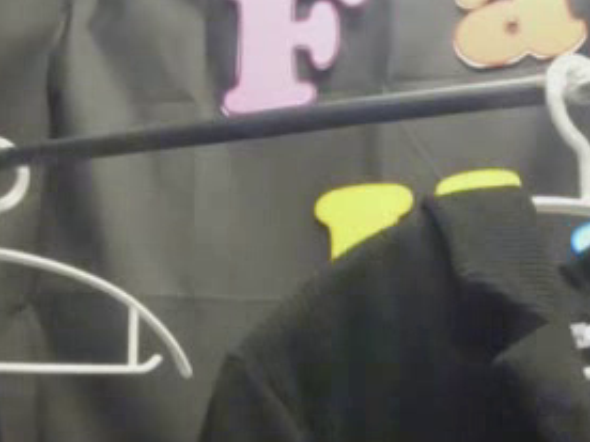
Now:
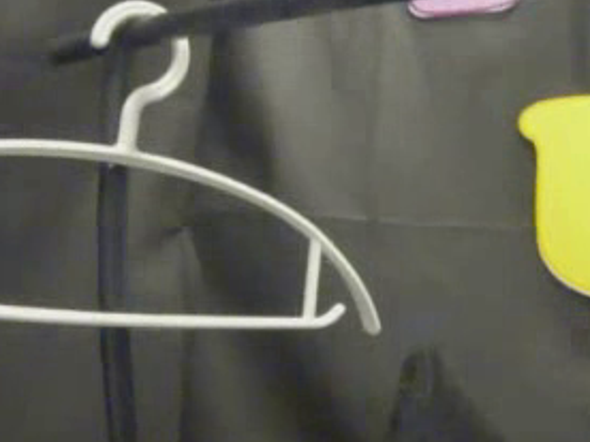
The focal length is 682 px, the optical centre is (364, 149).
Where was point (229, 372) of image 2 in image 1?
[76, 427]
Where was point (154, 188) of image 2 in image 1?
[6, 274]
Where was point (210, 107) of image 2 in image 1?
[50, 198]
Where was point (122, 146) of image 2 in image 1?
out of view
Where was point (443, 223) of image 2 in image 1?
[249, 294]
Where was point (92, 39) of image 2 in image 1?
out of view
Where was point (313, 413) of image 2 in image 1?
out of view
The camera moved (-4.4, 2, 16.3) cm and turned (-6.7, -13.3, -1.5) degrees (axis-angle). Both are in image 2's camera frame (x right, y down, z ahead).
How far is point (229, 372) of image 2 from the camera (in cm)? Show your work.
Same point in image 1: (76, 427)
Lens distortion: too large to triangulate
Depth ≈ 89.6 cm
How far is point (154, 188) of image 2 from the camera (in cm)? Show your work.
Same point in image 1: (6, 274)
Lens distortion: too large to triangulate
Depth ≈ 95.2 cm
